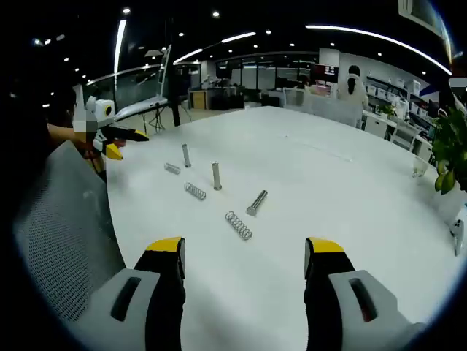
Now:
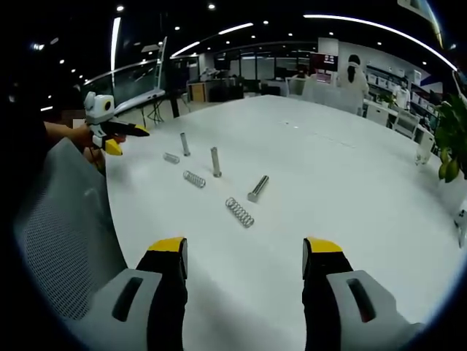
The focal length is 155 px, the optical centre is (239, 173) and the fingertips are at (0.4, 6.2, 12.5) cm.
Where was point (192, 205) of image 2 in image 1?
[192, 217]
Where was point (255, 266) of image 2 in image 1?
[253, 278]
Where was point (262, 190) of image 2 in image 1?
[261, 204]
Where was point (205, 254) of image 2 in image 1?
[205, 266]
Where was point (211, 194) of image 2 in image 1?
[211, 206]
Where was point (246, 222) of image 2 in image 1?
[245, 235]
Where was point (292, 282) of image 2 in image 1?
[289, 292]
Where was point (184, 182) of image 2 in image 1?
[185, 193]
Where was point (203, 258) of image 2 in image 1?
[203, 270]
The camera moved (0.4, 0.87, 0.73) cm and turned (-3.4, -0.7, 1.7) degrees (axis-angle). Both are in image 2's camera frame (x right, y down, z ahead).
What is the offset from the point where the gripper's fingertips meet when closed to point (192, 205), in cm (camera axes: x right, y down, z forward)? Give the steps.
Match in image 1: (192, 217)
Lens distortion: small
Corrected for the turn = (192, 217) rotated by (3.4, 0.7, -1.7) degrees = (196, 208)
Parallax in x = 196 - 192 = 4 px, too small to triangulate
Depth by eye ≈ 23.7 cm
Right of the camera ≈ -7.6 cm
Down from the camera ≈ 5.3 cm
From the fingertips = (right, down, depth) - fingertips = (-7.6, 5.3, 23.7) - (0.4, 6.2, 12.5) = (-8.0, -0.9, 11.2) cm
Is that point where the fingertips would close? no
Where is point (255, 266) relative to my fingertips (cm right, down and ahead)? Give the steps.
Match in image 1: (253, 278)
Lens distortion: too large to triangulate
Depth by eye ≈ 15.4 cm
Right of the camera ≈ 1.8 cm
Down from the camera ≈ 10.7 cm
From the fingertips = (right, down, depth) - fingertips = (1.8, 10.7, 15.4) - (0.4, 6.2, 12.5) = (1.4, 4.5, 2.9) cm
Is that point where the fingertips would close? no
